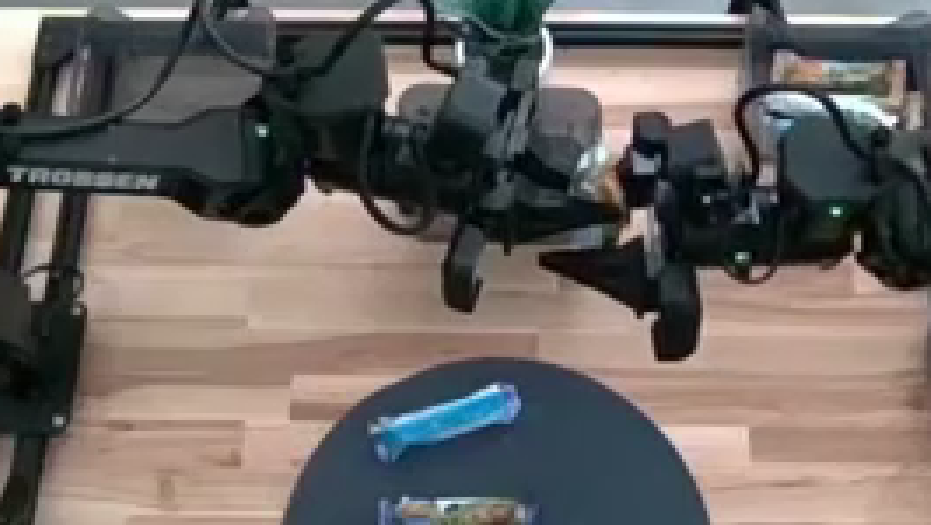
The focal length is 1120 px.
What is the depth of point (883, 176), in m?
0.673
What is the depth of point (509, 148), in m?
0.749
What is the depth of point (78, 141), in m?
0.695
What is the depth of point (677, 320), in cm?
69.5
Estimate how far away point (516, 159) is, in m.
0.745
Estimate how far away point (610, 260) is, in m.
0.733
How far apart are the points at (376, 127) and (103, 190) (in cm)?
18.2
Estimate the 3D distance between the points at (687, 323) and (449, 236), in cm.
15.9
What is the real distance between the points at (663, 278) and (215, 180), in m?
0.292
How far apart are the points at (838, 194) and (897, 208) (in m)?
0.103
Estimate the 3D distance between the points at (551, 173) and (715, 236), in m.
0.118
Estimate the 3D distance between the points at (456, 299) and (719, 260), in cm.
18.6
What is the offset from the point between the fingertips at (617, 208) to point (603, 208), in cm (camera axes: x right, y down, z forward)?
-1.0, 0.0, -0.9
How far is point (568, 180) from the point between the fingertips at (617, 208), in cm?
3.7
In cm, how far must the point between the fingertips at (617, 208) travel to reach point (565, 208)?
3.8
